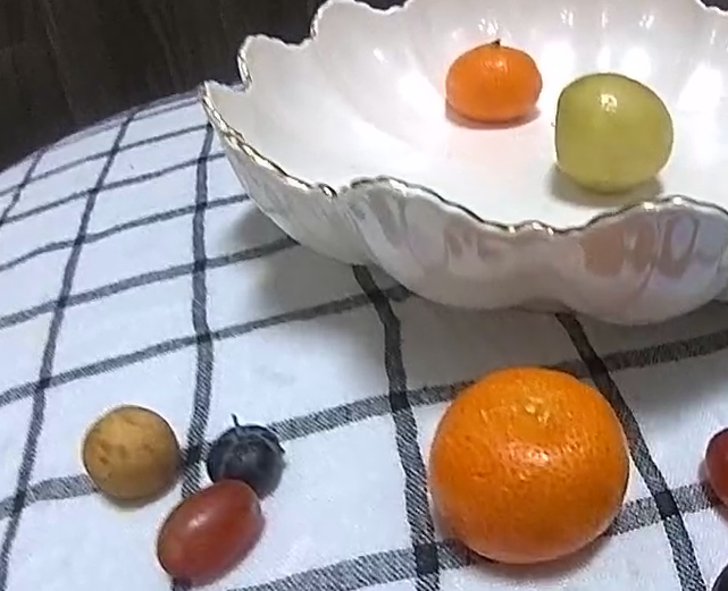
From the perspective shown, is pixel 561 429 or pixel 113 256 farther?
pixel 113 256

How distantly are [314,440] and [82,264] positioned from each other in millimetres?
166

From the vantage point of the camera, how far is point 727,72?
0.311m

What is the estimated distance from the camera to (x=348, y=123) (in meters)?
0.321

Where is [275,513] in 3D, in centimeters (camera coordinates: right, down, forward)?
(-2.4, 5.4, 17.1)

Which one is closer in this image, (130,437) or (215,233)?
(130,437)

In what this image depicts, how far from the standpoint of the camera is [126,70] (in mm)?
629

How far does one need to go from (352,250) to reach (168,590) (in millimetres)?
106

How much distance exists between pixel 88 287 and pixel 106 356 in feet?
0.181

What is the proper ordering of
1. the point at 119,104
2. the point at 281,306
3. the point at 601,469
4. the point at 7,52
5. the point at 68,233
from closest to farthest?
1. the point at 601,469
2. the point at 281,306
3. the point at 68,233
4. the point at 7,52
5. the point at 119,104

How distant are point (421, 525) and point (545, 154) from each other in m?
0.192

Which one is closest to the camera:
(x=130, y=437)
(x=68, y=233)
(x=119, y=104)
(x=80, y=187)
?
(x=130, y=437)

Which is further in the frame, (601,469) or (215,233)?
(215,233)

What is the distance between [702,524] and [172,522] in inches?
5.03

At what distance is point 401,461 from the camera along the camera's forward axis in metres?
0.178

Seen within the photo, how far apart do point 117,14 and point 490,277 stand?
573mm

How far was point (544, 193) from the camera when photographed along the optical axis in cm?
26.9

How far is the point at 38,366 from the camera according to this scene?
0.791 ft

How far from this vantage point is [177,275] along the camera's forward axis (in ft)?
0.901

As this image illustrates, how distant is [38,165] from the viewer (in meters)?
0.418

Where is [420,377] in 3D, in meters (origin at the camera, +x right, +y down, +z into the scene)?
(0.017, 0.024, 0.204)

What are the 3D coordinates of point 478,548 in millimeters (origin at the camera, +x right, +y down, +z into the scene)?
(24, 53, 139)

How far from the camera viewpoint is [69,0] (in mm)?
552
